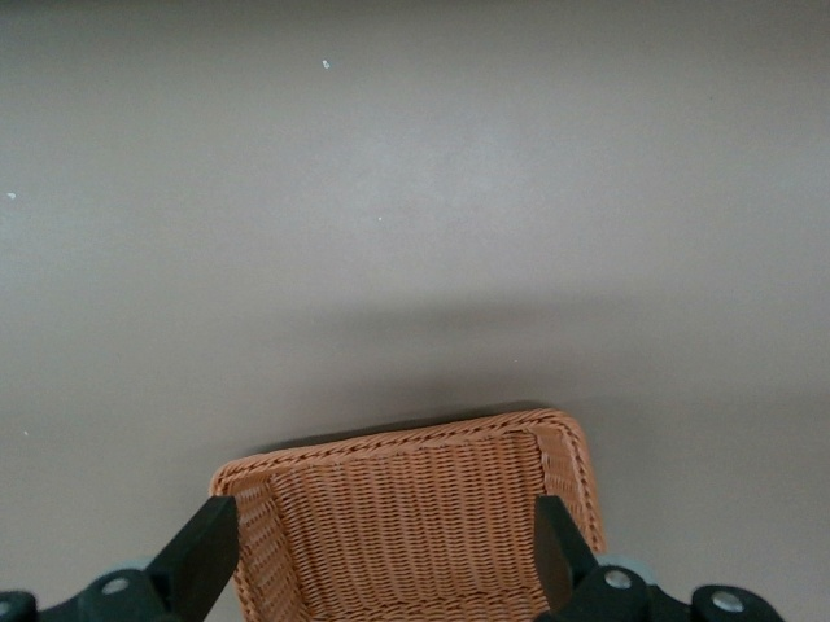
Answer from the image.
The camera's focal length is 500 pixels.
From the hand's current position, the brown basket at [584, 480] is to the right.
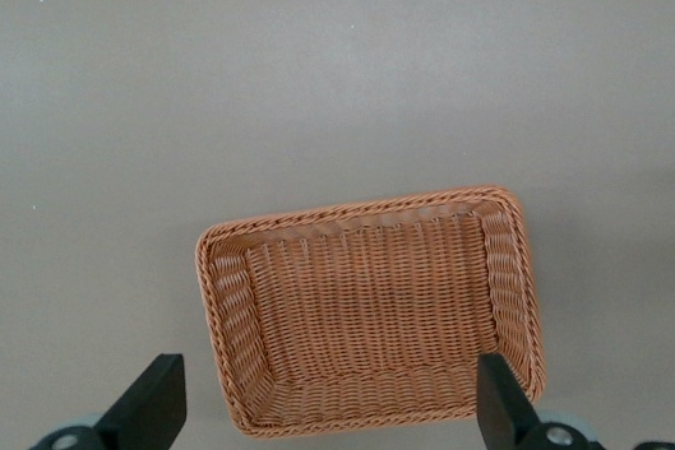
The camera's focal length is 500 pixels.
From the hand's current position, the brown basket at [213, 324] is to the left.
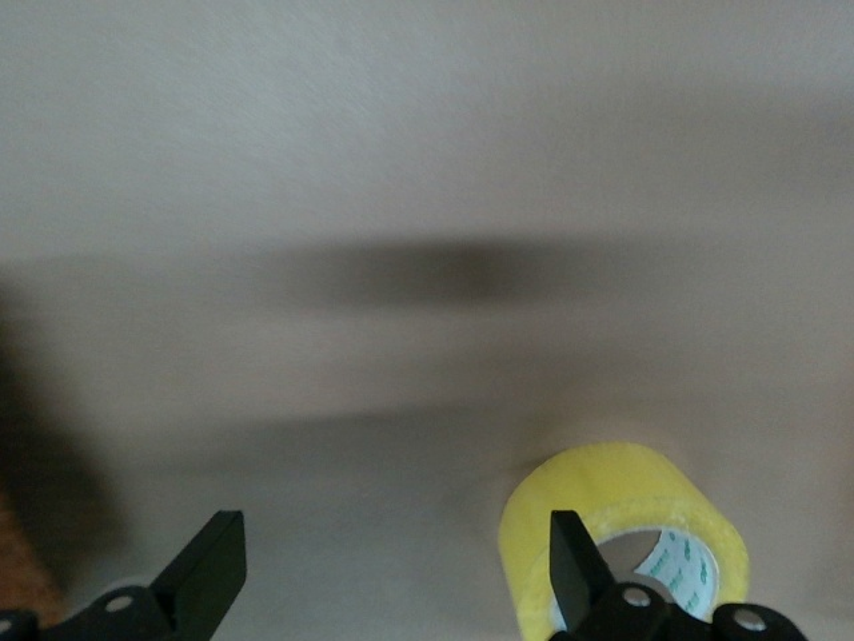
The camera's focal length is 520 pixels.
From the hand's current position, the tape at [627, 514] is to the right.
